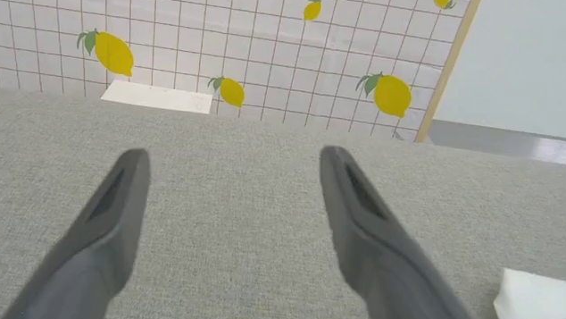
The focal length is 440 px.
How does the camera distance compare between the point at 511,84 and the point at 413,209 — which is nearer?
the point at 413,209

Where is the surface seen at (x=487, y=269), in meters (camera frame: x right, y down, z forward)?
(0.128, 0.069, 0.302)

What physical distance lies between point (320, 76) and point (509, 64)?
0.509 meters

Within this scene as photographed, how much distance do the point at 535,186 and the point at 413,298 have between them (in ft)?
1.308

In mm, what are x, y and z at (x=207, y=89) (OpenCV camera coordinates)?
(-164, -152, 927)

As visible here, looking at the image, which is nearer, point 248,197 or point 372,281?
point 372,281

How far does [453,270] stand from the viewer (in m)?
0.294

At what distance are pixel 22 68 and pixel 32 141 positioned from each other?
2.236 feet

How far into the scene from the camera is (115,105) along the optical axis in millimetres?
406

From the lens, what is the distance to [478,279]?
11.53 inches

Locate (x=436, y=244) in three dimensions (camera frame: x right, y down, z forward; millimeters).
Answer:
(100, 56, 312)

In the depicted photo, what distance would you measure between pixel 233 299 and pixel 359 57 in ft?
2.440

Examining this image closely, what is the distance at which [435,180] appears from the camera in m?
0.388

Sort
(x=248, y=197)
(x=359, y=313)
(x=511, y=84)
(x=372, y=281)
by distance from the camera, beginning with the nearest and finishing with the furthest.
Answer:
(x=372, y=281), (x=359, y=313), (x=248, y=197), (x=511, y=84)

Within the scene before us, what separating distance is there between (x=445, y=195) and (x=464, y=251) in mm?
67

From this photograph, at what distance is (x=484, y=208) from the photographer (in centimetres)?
36.5

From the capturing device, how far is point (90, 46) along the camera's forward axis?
2.801 feet

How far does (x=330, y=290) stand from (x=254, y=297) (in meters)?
0.045

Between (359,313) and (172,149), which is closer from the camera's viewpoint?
(359,313)

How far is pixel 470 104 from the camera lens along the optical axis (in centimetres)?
117.8

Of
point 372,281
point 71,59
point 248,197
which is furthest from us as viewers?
point 71,59

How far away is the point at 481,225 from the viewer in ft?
1.122

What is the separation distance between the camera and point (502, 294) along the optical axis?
0.265m
